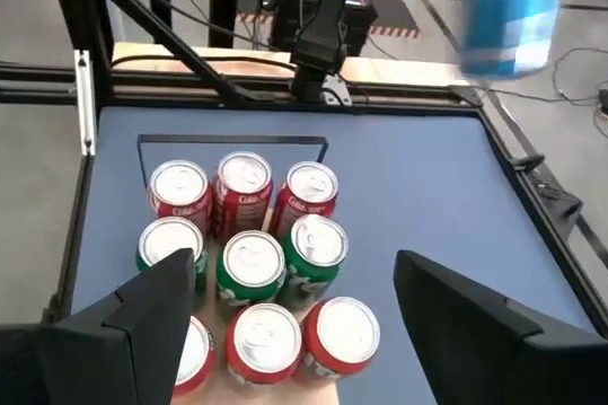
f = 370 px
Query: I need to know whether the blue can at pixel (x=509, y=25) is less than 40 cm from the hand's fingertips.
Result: yes
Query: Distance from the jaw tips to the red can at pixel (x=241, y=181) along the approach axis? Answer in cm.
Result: About 25.6 cm along the axis.
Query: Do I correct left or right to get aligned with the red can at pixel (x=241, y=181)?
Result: Should be left.
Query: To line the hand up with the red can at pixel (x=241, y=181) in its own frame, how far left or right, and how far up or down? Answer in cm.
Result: Go 3.7 cm to the left and 5.3 cm down.
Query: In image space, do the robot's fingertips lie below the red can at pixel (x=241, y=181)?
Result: Yes.
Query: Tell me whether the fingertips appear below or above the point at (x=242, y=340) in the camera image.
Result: The fingertips appear above the point at (x=242, y=340) in the camera image.
